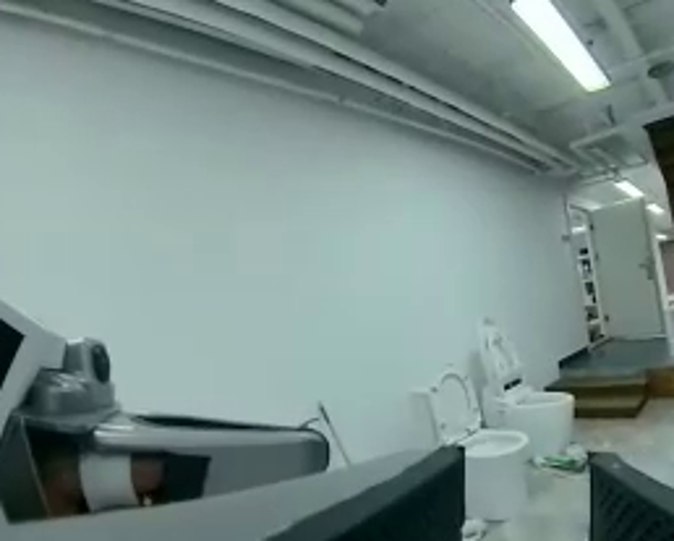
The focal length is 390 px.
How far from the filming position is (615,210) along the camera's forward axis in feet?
14.15

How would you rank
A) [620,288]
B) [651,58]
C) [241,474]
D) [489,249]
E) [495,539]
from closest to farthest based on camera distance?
[241,474], [495,539], [651,58], [489,249], [620,288]

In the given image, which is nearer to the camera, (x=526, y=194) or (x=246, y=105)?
(x=246, y=105)

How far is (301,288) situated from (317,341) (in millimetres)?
287

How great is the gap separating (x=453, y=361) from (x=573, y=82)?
2438 millimetres

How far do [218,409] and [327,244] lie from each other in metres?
1.02

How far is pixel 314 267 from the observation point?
2283mm

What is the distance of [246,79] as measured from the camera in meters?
2.18

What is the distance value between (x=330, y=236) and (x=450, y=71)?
150.6 cm

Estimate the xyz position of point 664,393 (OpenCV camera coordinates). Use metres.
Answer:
(2.617, 1.122, 2.433)

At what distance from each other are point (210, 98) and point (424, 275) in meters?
1.68

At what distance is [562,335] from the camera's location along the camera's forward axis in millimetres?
3669

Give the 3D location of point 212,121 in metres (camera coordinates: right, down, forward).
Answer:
(-0.653, -0.719, 2.063)

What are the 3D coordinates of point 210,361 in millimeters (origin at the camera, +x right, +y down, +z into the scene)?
(-581, 401, 1904)

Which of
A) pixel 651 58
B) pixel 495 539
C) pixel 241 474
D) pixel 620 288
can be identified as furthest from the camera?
pixel 620 288

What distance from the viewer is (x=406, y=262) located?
265.6cm

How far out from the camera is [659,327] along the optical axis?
3.75 metres

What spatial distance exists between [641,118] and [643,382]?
2412mm

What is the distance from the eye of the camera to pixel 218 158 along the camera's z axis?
6.756 feet

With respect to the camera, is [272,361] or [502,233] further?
[502,233]

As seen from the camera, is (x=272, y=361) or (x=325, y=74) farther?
(x=325, y=74)

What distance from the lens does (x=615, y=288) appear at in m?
4.34

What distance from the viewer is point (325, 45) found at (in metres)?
1.93
